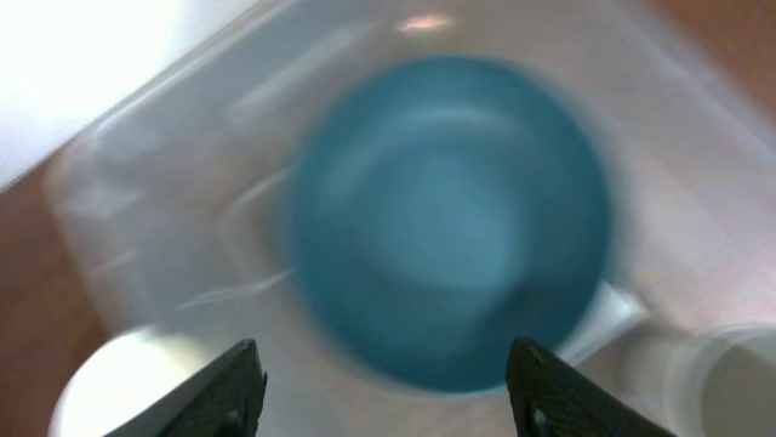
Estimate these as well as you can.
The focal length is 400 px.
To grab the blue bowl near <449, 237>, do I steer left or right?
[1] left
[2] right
[2] right
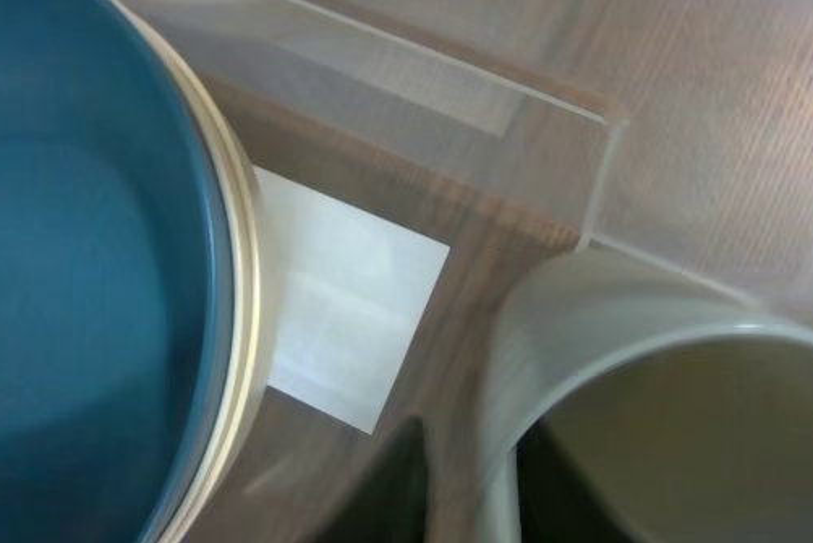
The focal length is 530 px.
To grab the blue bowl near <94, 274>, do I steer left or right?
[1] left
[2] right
[1] left
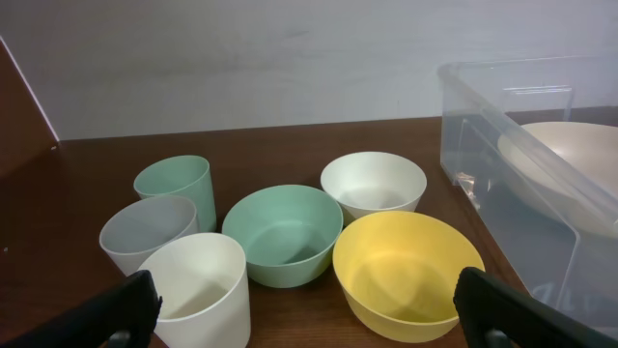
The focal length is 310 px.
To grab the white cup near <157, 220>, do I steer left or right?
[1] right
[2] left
[2] left
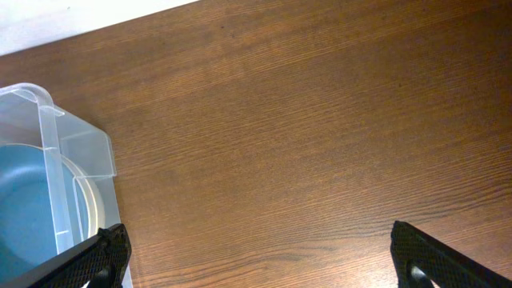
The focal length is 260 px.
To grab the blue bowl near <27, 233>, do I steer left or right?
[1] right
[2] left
[2] left
